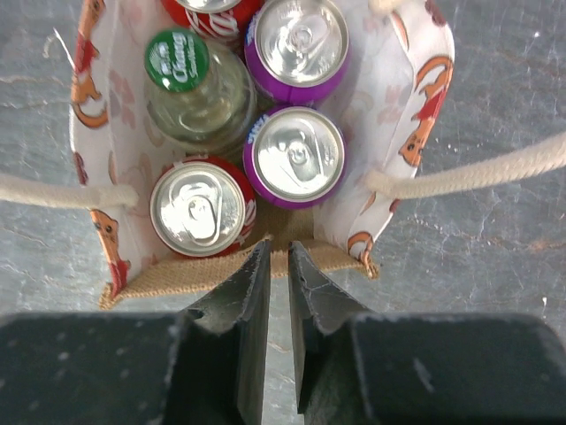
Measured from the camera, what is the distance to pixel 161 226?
0.199 meters

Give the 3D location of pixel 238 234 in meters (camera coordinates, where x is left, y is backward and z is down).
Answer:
(0.026, -0.202, 0.012)

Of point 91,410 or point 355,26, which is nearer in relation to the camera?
point 91,410

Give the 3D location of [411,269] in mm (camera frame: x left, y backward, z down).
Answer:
(-123, -328, 53)

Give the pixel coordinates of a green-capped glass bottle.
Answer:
(190,88)

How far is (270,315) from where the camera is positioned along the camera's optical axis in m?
0.322

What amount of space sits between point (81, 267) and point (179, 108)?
208 millimetres

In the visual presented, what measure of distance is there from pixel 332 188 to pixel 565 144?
0.117 metres

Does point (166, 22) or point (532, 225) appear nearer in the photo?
point (166, 22)

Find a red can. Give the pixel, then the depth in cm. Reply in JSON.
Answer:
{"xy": [196, 207], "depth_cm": 20.0}

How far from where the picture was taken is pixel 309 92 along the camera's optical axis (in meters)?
0.210

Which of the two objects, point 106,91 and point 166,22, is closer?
point 106,91

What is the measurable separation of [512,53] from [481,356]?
1.257 feet

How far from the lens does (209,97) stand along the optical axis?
0.173 meters

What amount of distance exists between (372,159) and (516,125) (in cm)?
20.5

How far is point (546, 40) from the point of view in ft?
1.049

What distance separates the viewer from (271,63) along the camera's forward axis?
0.198 metres

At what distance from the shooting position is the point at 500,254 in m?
0.333

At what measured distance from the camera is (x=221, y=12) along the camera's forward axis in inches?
7.76
